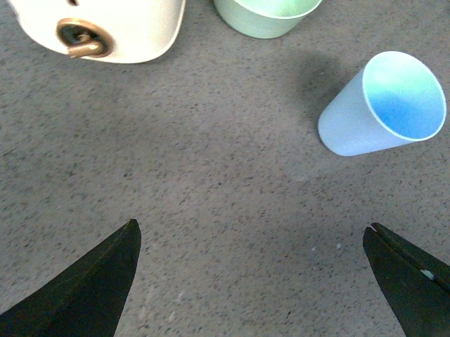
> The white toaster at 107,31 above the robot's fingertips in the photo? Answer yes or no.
yes
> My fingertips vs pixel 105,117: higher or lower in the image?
lower
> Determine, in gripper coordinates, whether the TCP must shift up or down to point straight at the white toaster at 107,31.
up
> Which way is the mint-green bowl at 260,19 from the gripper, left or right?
right
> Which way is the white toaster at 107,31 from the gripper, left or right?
left
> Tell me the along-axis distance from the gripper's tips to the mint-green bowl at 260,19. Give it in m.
0.223
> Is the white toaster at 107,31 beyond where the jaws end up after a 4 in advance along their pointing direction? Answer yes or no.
yes
